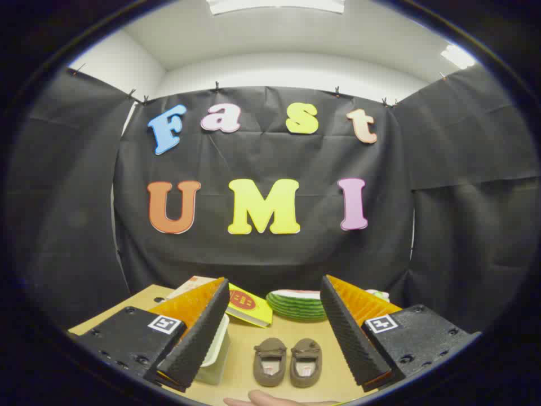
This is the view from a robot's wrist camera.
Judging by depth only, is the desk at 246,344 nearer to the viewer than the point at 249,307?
yes
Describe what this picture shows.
A two-jawed gripper reaches over a wooden table with small brown shoes and other items on it, in front of black cloth with colourful letters spelling "Fast UMI".
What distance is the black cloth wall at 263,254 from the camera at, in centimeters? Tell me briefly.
88.7 centimeters or so.
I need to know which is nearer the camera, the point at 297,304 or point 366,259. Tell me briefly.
The point at 297,304, I think.
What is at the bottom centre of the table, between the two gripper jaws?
It is a pair of small brown shoes.
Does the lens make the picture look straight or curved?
Curved, like a fisheye view
